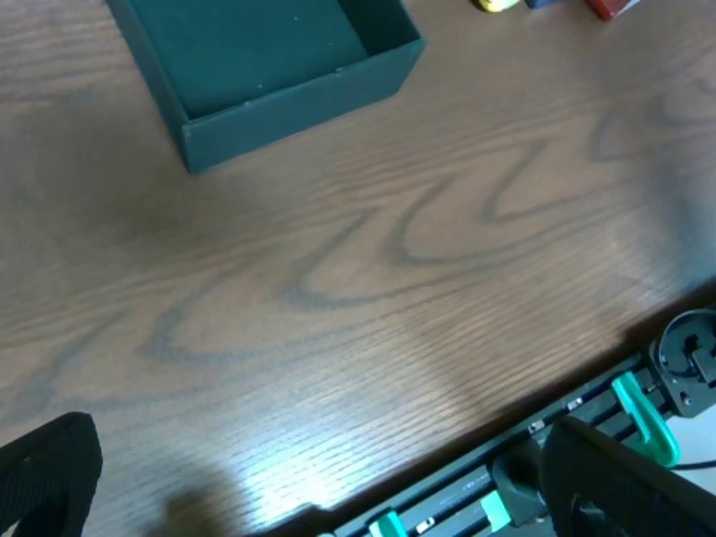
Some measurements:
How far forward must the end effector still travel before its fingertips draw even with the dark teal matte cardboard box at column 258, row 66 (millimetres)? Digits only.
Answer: 392
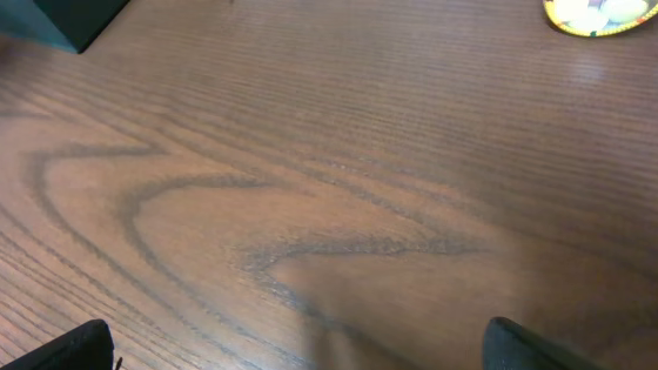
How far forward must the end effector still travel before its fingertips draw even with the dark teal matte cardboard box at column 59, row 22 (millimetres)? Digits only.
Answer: 257
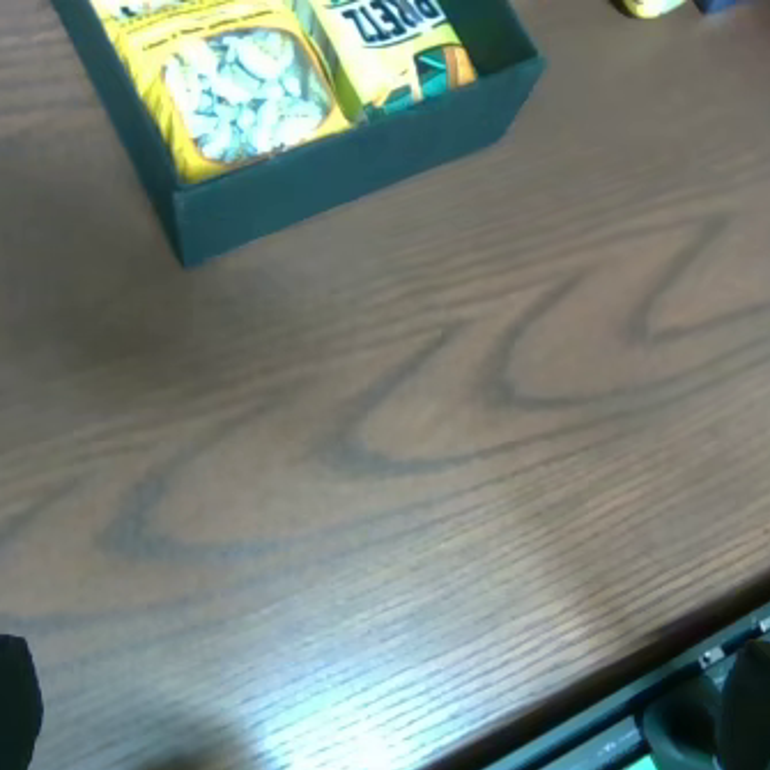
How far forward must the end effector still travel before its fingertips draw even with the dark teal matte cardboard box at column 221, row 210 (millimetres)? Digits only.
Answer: 291
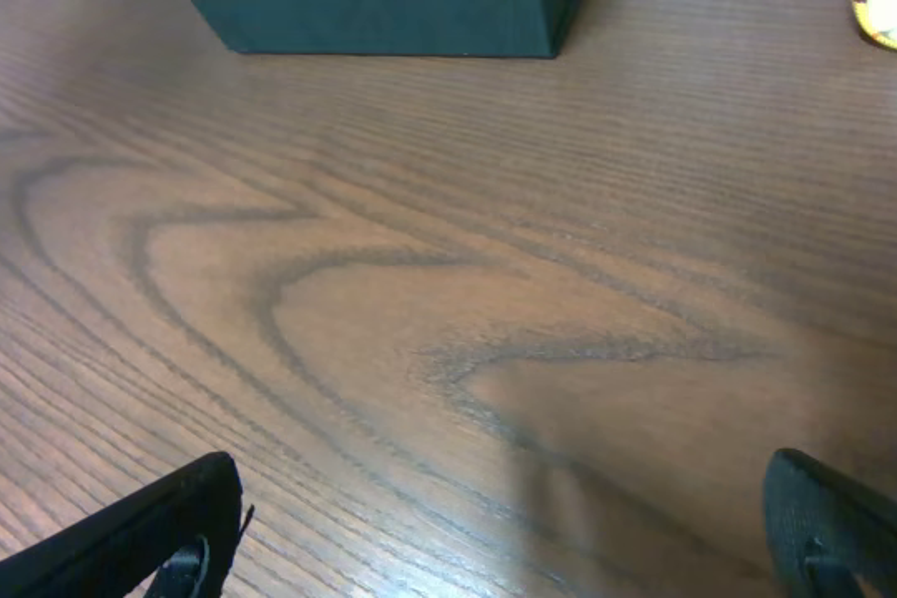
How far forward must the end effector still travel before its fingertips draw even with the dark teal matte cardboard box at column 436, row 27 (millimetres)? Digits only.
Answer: 210
